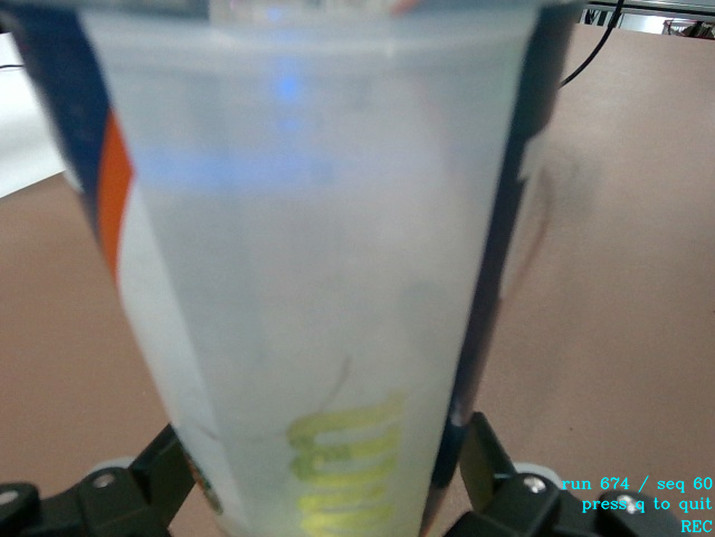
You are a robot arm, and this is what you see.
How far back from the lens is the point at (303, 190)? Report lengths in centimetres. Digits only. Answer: 6.8
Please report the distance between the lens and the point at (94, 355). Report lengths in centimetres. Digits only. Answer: 25.8
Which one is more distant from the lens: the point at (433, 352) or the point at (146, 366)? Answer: point at (146, 366)
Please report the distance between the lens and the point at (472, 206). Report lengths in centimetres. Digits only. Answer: 9.2
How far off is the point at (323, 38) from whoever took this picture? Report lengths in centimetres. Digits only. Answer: 5.7
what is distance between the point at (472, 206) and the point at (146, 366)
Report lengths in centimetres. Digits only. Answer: 23.0
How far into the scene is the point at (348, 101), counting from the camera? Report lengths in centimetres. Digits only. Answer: 6.2
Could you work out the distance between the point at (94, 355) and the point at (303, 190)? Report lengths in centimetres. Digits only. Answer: 25.1
